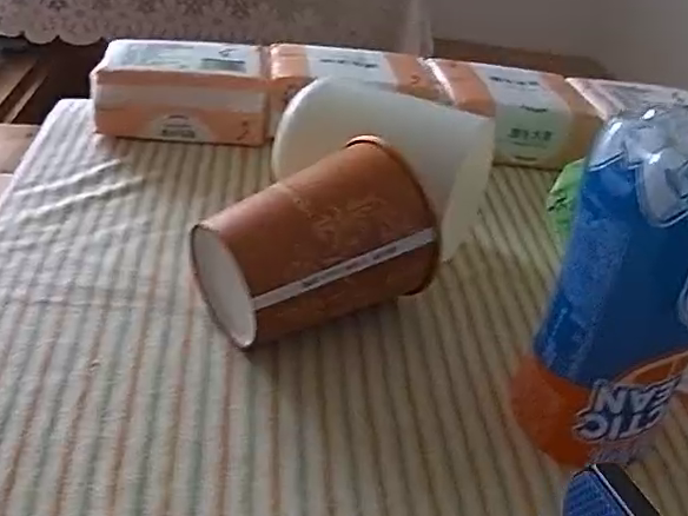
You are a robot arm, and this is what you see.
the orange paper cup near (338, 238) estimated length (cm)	9.9
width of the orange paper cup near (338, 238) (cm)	6.0
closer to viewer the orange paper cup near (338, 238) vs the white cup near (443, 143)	orange paper cup
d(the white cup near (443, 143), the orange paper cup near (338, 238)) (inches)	3.4
